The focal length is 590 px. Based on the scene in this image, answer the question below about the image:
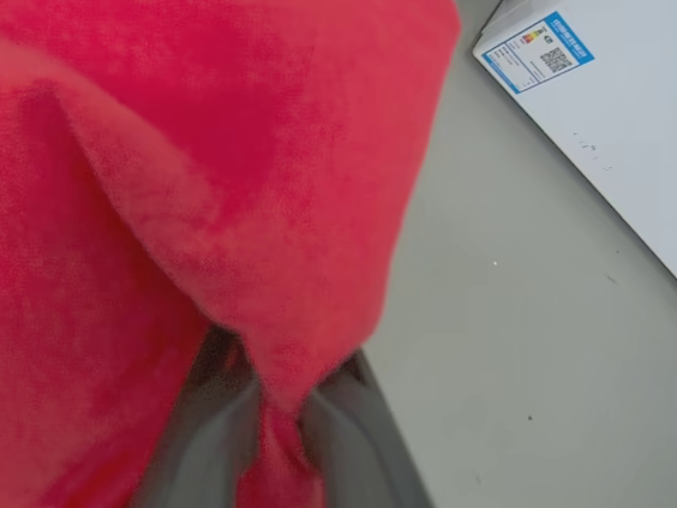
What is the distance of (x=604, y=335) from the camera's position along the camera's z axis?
713 millimetres

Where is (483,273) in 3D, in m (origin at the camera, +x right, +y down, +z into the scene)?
(0.152, 0.020, 0.643)

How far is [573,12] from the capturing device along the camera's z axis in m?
0.602

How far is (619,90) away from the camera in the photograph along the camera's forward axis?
651mm

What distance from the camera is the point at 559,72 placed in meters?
0.646

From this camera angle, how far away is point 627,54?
632mm

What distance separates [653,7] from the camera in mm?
603

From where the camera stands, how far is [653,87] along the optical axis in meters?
0.647

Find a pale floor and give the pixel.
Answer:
(565,434)

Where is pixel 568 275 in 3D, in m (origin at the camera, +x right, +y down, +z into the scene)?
(0.262, 0.025, 0.705)

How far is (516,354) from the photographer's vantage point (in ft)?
2.105

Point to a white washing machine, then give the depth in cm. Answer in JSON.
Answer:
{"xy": [661, 109], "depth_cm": 65.5}
